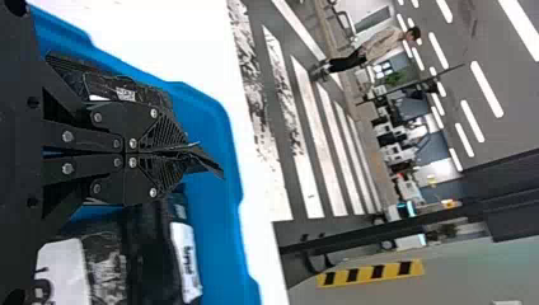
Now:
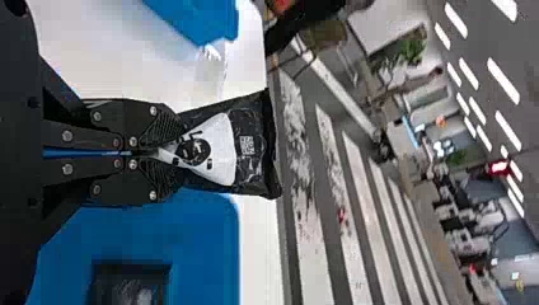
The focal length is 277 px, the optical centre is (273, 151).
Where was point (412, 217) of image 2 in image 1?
[354, 136]
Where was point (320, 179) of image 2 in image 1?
[273, 104]
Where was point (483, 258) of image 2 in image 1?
[408, 165]
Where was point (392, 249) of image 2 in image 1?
[337, 164]
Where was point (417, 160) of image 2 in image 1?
[360, 83]
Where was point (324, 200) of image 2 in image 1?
[277, 122]
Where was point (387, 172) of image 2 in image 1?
[333, 95]
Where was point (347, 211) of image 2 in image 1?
[299, 134]
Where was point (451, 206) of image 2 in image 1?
[387, 124]
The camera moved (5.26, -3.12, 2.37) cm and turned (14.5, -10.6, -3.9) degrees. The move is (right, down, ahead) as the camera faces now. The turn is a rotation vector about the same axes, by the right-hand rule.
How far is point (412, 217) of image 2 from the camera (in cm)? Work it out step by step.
Match in image 1: (354, 136)
Lens distortion: small
Corrected for the turn = (354, 136) rotated by (-14.5, 10.6, 3.9) degrees = (415, 217)
Parallax in x = 415 − 412 = 3 px, too small to triangulate
Depth ≈ 521.4 cm
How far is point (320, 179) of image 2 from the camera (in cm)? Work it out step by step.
Match in image 1: (273, 104)
Lens distortion: small
Corrected for the turn = (273, 104) rotated by (-14.5, 10.6, 3.9) degrees = (326, 176)
Parallax in x = 326 − 320 = 6 px, too small to triangulate
Depth ≈ 265.2 cm
